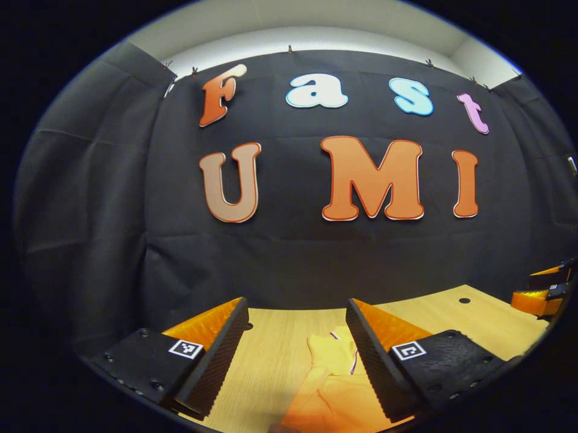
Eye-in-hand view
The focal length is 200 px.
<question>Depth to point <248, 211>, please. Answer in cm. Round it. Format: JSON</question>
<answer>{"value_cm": 74}</answer>
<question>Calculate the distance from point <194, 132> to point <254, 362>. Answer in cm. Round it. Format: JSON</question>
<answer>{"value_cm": 109}</answer>
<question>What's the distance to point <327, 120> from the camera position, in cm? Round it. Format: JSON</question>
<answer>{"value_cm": 71}</answer>
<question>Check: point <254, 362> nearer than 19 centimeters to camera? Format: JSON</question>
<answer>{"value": false}</answer>
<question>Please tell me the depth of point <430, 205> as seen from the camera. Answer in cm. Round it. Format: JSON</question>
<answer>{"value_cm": 64}</answer>
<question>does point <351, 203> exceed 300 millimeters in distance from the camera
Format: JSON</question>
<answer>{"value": true}</answer>
